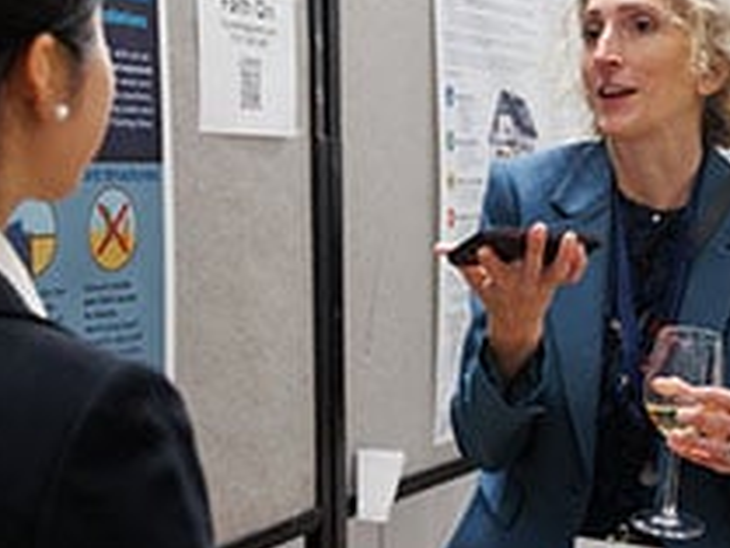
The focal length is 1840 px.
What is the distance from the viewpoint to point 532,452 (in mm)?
2072

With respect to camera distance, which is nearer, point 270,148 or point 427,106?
point 270,148

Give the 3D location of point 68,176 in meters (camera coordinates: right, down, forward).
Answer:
(-0.18, -0.06, 1.15)

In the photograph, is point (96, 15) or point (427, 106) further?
point (427, 106)

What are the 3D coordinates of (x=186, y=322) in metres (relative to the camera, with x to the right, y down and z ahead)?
(-0.24, 0.07, 2.50)

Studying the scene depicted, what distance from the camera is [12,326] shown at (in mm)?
1052

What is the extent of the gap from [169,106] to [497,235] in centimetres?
68

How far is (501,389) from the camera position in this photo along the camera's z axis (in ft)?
6.61

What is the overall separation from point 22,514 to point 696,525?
3.74ft

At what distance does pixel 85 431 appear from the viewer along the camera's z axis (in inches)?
39.2

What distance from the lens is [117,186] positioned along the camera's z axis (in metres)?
2.36

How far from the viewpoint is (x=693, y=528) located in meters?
1.97

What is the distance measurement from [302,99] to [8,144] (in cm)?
166

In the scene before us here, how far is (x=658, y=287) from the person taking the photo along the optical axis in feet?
6.93

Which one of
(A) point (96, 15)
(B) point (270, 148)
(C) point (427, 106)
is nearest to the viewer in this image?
(A) point (96, 15)

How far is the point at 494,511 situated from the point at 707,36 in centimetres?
61

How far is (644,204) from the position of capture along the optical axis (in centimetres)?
215

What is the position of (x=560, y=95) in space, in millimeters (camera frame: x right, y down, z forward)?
(261, -236, 2453)

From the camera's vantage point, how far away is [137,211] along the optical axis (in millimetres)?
2401

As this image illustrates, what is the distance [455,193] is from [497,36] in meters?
0.36

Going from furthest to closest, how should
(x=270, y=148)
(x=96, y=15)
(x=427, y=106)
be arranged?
1. (x=427, y=106)
2. (x=270, y=148)
3. (x=96, y=15)

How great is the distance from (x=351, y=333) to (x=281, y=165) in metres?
0.45
